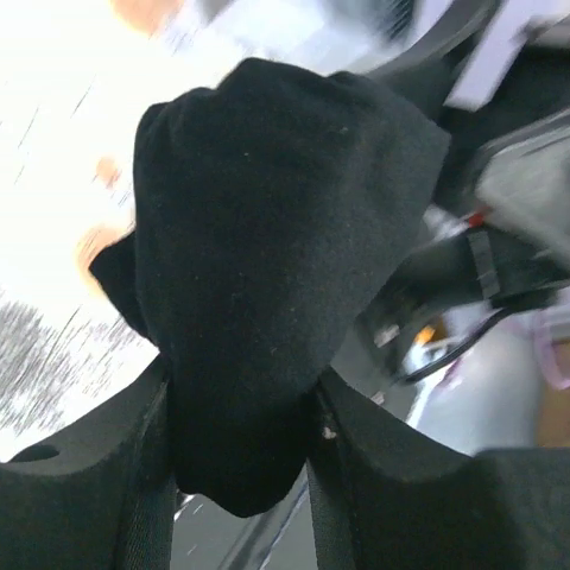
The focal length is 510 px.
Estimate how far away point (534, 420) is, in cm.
61.7
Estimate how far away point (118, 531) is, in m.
0.067
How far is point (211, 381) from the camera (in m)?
0.105
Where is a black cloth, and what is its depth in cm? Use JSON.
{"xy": [290, 157], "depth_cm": 10.3}
